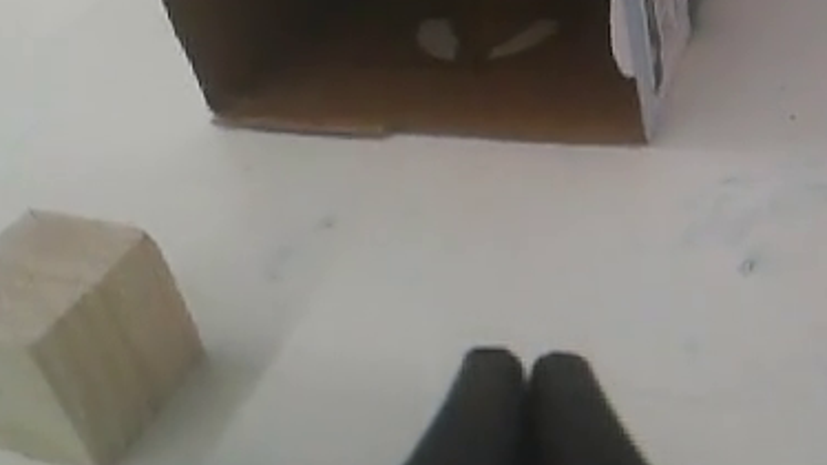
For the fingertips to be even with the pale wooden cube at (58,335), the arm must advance 22 cm.
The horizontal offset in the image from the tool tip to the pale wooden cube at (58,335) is 15 cm to the left.
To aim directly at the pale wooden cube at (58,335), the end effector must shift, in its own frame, down.
